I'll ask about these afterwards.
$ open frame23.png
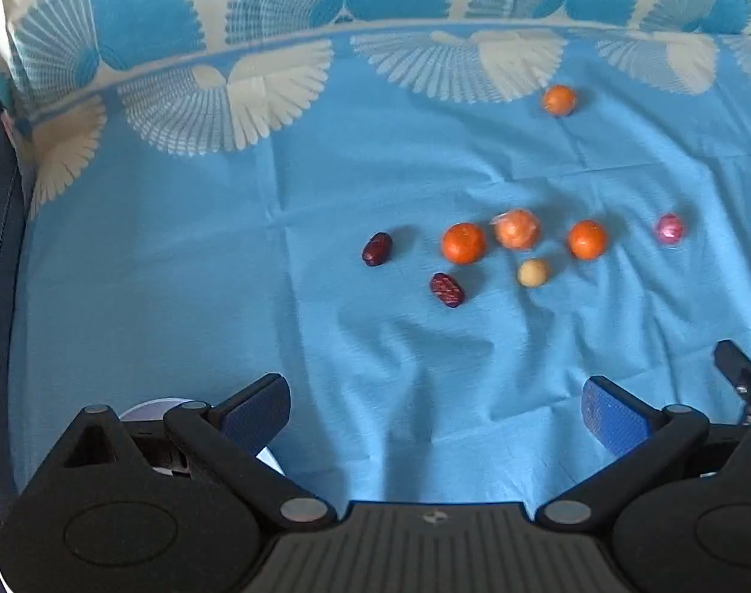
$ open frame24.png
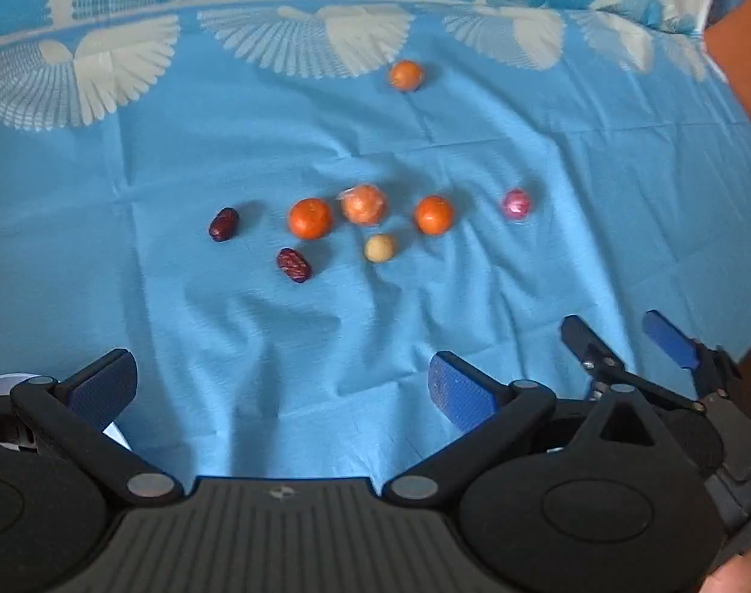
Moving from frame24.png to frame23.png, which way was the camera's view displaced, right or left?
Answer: left
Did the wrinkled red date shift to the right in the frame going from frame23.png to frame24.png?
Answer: no
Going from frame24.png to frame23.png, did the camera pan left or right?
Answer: left
